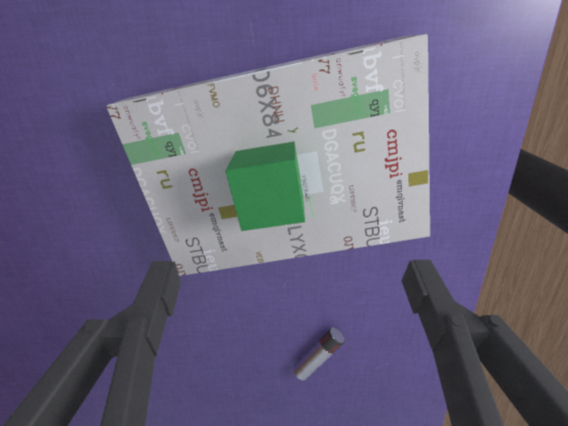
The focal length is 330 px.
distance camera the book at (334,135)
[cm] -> 21.3 cm
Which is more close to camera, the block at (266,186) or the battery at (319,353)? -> The block
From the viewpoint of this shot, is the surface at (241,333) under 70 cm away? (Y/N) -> Y
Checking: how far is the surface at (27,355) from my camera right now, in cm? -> 36.4 cm
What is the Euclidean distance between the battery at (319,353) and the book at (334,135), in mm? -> 222 mm
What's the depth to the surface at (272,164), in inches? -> 7.1 in
